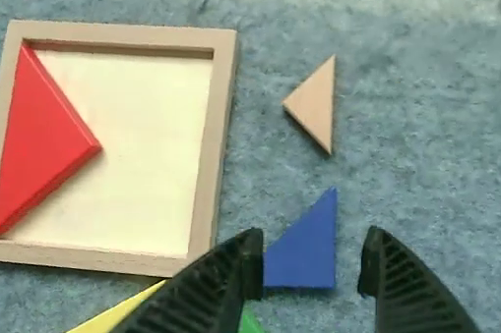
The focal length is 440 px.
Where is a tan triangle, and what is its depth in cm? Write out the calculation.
Location: (314, 107)
Opposite edges: (282, 103), (333, 105)
Size in pixels = √((333 - 282)² + (105 - 103)²) = 51 px
Actual size ≈ 2.3 cm
Depth = focal length · actual size / size in pixels = 440 · 2.3 / 51 = 19.8 cm
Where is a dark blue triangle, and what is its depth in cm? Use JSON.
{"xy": [308, 251], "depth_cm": 19.8}
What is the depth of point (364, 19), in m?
0.22
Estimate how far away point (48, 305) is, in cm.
21.7
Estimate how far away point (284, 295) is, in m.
0.21
